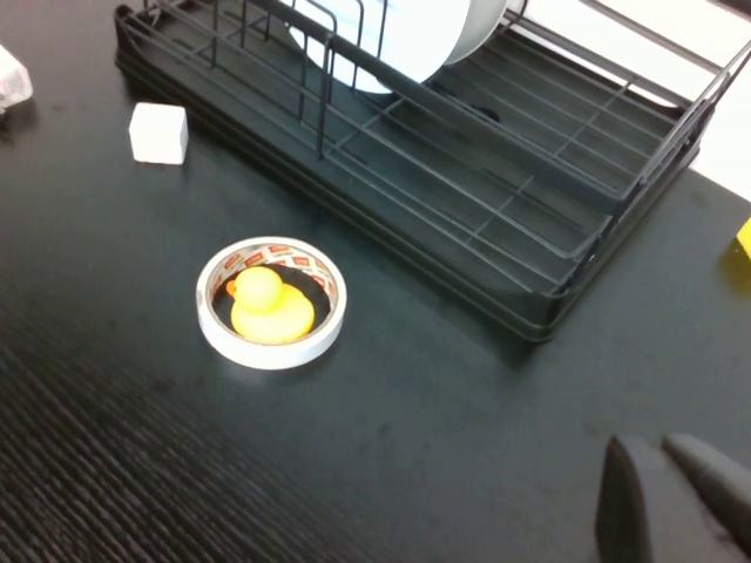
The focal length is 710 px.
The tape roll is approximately 9.2 centimeters in width.
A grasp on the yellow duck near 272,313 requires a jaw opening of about 5.1 centimeters.
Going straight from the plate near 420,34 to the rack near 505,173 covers 13.0 centimeters.
